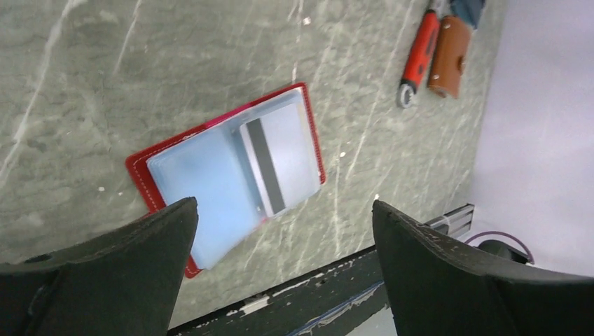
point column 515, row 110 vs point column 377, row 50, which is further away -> Point column 515, row 110 is further away.
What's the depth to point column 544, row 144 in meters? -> I'd estimate 0.649 m.
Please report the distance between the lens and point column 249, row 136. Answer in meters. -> 0.231 m or so.
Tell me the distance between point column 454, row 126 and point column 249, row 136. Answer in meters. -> Looks like 0.476 m.
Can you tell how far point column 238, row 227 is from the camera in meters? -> Roughly 0.242 m.
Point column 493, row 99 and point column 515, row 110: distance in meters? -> 0.053 m or so.
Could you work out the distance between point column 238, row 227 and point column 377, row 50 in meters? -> I get 0.254 m.
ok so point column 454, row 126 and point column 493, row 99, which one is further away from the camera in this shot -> Point column 493, row 99 is further.
